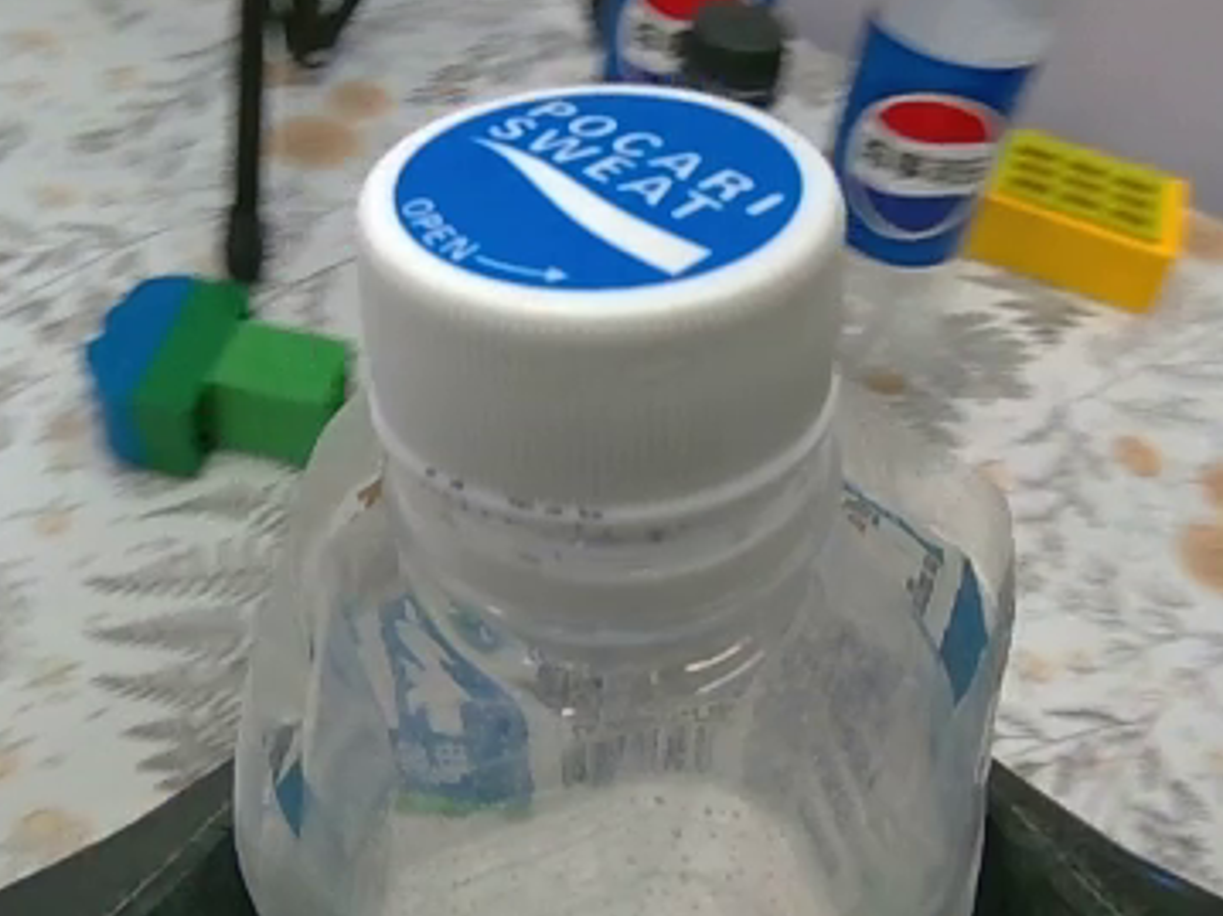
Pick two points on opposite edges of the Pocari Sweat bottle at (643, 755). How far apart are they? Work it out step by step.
True span ≈ 6.0 cm
Endpoints: (251, 699), (980, 804)
Span in the image = √((980 − 251)² + (804 − 699)²) = 737 px
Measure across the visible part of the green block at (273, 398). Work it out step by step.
True span ≈ 4.1 cm
Endpoints: (260, 453), (291, 331)
Span in the image = √((291 − 260)² + (453 − 331)²) = 126 px
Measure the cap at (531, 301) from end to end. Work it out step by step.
True span ≈ 2.7 cm
Endpoints: (362, 301), (839, 301)
Span in the image = 839 − 362 = 477 px
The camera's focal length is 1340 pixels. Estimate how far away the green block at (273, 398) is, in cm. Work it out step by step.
Distance = focal length × true span / span in the image = 1340 × 4.1 / 126 = 43.6 cm
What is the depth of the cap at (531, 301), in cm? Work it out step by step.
Distance = focal length × true span / span in the image = 1340 × 2.7 / 477 = 7.6 cm
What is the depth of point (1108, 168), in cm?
59.6
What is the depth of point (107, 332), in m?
0.43
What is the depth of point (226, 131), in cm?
55.9
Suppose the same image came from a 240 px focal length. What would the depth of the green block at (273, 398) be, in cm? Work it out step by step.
Distance = focal length × true span / span in the image = 240 × 4.1 / 126 = 7.8 cm
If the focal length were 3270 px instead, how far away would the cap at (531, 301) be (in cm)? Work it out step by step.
Distance = focal length × true span / span in the image = 3270 × 2.7 / 477 = 18.5 cm
